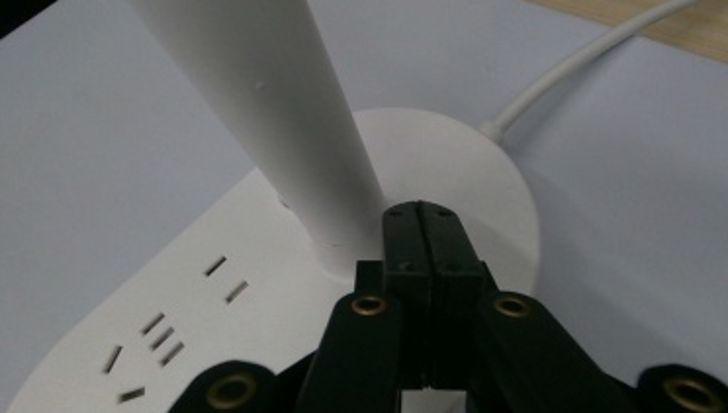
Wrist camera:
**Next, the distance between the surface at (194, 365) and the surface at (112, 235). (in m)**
0.106 meters

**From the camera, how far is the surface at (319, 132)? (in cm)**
7.9 centimeters

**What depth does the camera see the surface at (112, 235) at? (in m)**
0.195 meters

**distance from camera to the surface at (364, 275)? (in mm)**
84 millimeters

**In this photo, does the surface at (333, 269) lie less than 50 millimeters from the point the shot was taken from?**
no

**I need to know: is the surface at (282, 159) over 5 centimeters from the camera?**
yes

